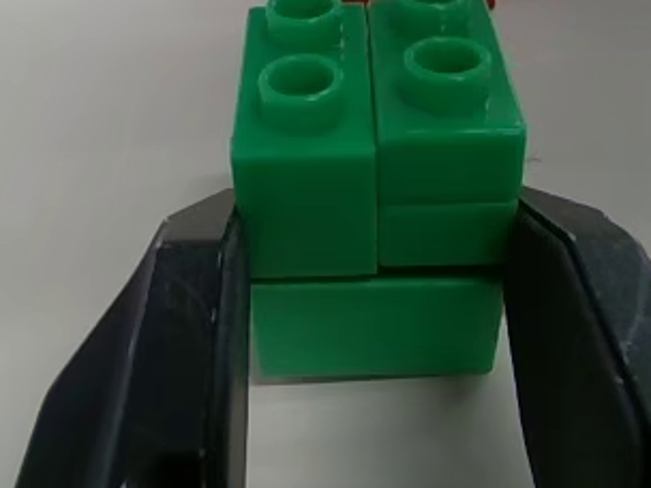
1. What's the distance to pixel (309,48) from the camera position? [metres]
I'd say 0.10 metres.
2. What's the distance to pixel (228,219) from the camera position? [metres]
I'd say 0.09 metres.
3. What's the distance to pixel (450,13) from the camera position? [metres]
I'd say 0.10 metres.
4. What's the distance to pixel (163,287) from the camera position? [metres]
I'd say 0.08 metres.
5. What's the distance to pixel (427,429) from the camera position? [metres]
I'd say 0.10 metres.
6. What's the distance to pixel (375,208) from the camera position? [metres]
I'd say 0.09 metres.
